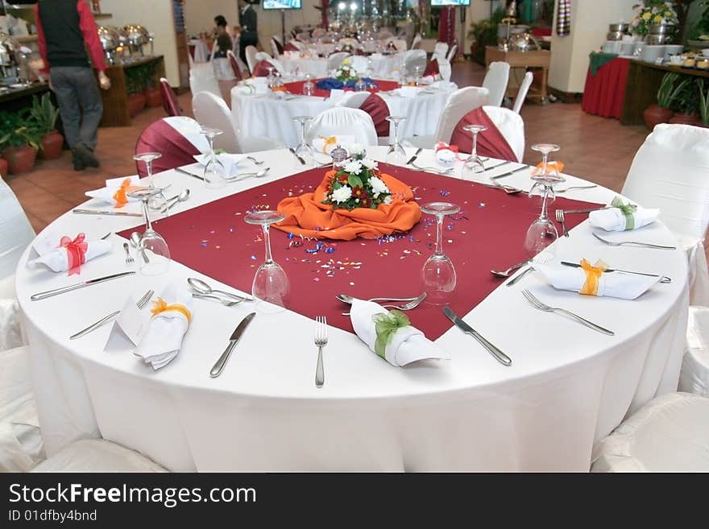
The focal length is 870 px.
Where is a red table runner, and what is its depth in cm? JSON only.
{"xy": [359, 257], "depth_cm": 184.8}
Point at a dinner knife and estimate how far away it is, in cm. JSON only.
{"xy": [626, 271], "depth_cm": 174.1}
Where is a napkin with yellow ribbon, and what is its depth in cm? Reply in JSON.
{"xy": [596, 280], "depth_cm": 164.1}
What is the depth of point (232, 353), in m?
1.51
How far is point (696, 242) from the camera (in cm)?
235.9
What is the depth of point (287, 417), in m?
1.43
